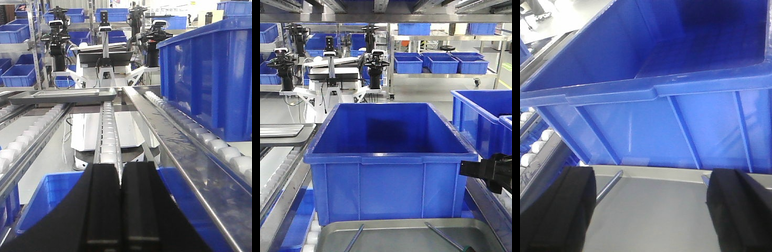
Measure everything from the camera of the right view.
(1) Camera distance of the spot at pixel x=560, y=126? Tell me briefly.
Solution: About 40.1 cm.
(2) Tell me if the tray located at x=653, y=215 is farther away than the spot at pixel x=586, y=203.
Solution: yes
(3) Straight-line distance, the tray located at x=653, y=215 to the spot at pixel x=587, y=130? Tell me briefly.
Solution: About 15.3 cm, straight-line.
(4) From the camera's viewpoint, is the spot at pixel x=719, y=171 closer in than the spot at pixel x=736, y=209?
Solution: no
(5) Tell me which of the spot at pixel x=587, y=130 and the spot at pixel x=755, y=136 is more distant from the lens. Answer in a sentence.
Solution: I'd go with the spot at pixel x=587, y=130.
(6) Give the depth of the spot at pixel x=662, y=177 relative to the camera. Answer in a sentence.
Solution: I'd estimate 37.3 cm.
